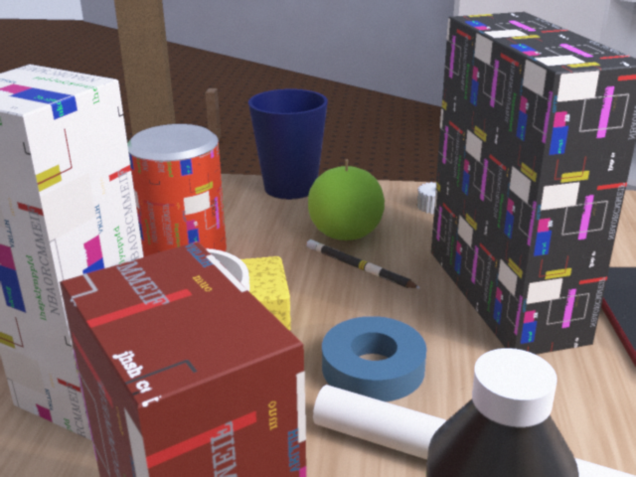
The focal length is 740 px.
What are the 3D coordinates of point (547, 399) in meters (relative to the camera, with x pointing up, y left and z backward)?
(-0.059, -0.084, -0.270)

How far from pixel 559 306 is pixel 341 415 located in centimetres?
17.6

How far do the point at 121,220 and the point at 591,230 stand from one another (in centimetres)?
29.9

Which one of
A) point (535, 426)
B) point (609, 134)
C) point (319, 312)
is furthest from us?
point (319, 312)

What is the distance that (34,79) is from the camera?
40.7 centimetres

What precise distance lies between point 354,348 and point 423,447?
108 millimetres

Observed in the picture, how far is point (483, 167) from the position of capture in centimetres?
53.0

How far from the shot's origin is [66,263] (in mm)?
402

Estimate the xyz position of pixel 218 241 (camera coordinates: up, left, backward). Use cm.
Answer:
(-0.3, 8.5, -63.1)

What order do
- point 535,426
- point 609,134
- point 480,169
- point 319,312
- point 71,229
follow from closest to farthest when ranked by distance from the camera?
point 535,426 < point 71,229 < point 609,134 < point 480,169 < point 319,312

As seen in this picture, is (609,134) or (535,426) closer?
(535,426)

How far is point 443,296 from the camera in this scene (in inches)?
23.36

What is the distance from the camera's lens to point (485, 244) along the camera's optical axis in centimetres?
54.3

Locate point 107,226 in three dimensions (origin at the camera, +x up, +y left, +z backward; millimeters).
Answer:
(7, 121, -424)

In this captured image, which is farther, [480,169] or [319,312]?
[319,312]

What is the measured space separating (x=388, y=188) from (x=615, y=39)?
46.34 inches

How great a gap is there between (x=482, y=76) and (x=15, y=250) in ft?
1.060

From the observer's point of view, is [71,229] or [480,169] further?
[480,169]

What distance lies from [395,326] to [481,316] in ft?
0.265

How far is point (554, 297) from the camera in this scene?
50.4cm

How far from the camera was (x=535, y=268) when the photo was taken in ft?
1.601

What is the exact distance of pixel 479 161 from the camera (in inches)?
21.05

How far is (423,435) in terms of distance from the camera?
1.398 feet
